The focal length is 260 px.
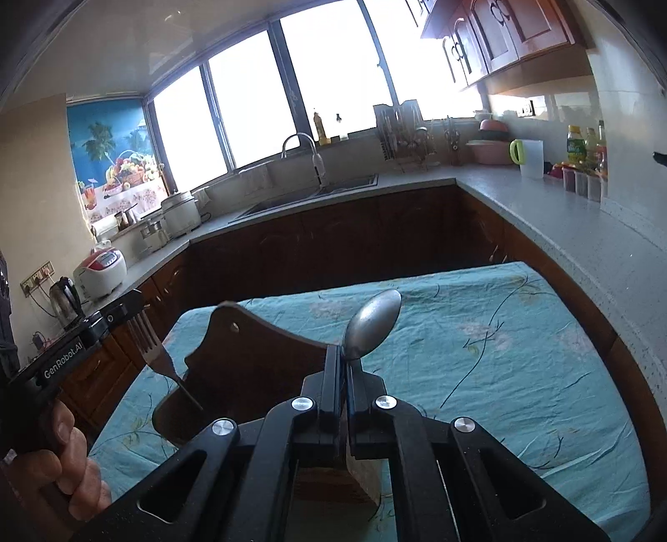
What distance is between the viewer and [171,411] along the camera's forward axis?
0.143 m

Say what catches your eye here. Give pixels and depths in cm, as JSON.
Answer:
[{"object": "dark wooden utensil holder", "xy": [250, 367], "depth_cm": 15.4}, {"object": "metal spoon", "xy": [373, 325], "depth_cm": 10.6}, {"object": "metal fork", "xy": [152, 348], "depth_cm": 15.9}]

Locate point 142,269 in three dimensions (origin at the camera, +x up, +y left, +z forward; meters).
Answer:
(0.091, 1.047, 1.074)

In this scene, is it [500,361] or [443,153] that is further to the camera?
[443,153]

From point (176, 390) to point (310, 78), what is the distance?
6.285 feet

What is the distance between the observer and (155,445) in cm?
24.1

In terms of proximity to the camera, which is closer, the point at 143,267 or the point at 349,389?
the point at 349,389

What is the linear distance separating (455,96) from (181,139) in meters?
2.161

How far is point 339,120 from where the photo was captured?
137.3 cm

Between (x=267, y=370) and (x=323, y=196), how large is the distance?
3.583 feet

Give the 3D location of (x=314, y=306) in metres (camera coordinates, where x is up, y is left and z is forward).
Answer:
(-0.036, 0.043, 0.450)

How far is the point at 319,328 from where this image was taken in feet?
1.299

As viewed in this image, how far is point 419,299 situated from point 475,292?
93 mm

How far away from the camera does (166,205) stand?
4.715 ft

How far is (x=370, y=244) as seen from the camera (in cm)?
114.7

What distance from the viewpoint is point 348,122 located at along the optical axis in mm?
1459

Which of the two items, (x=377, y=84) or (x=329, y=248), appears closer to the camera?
(x=329, y=248)

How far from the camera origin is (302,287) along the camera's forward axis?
132.3 cm
